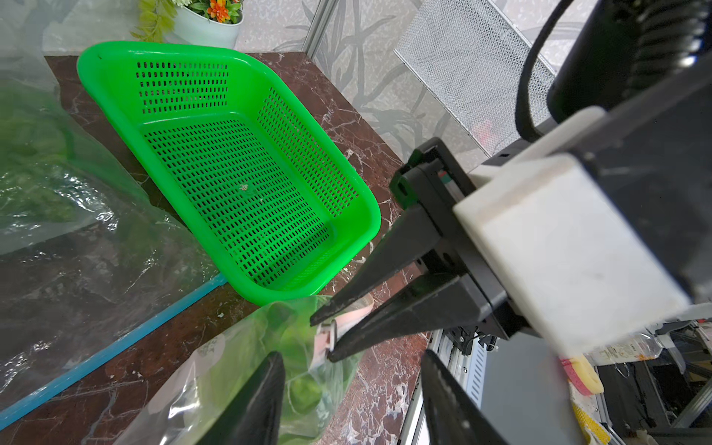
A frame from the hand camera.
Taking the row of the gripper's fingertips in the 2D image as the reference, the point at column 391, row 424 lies below it.
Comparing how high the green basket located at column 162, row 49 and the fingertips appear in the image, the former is higher.
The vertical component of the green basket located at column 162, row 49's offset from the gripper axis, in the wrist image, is 5.2 inches up.
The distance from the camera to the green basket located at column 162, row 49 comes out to 13.3 inches.
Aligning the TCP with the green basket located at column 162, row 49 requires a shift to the left.
